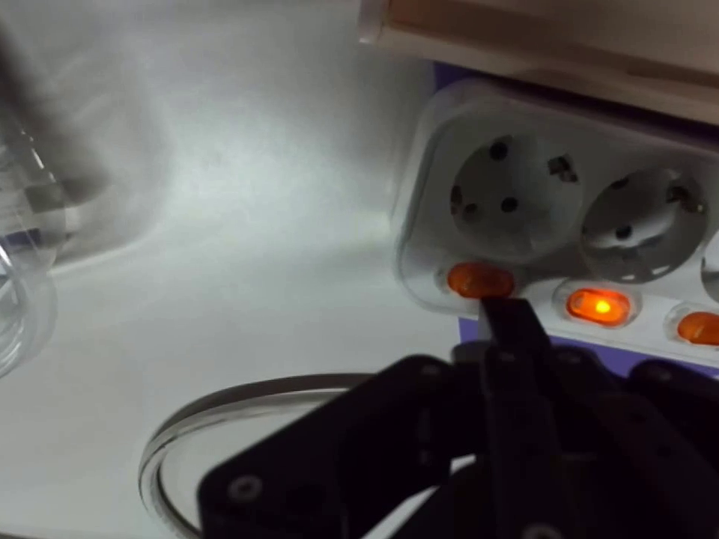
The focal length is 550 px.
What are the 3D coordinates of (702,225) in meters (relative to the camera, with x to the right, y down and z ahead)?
(0.109, -0.014, 0.165)

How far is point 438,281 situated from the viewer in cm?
18.2

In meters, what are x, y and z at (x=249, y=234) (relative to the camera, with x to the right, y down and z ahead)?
(-0.041, -0.013, 0.214)

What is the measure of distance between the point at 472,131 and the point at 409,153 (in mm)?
41

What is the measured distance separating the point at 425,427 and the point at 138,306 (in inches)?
6.04

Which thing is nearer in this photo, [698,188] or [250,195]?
[698,188]

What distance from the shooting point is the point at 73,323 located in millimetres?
236

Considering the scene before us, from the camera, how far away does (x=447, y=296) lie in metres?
0.185

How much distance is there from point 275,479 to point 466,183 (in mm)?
120

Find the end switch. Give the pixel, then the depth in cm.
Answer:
[479, 281], 18.0 cm

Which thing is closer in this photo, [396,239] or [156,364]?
[396,239]

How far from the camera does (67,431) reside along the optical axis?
0.264 metres

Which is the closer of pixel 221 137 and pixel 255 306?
pixel 221 137

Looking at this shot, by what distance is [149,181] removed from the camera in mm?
205

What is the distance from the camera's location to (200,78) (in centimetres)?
18.8

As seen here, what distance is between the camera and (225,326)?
23.5cm

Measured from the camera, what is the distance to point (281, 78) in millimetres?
186

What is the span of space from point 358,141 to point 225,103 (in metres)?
0.046
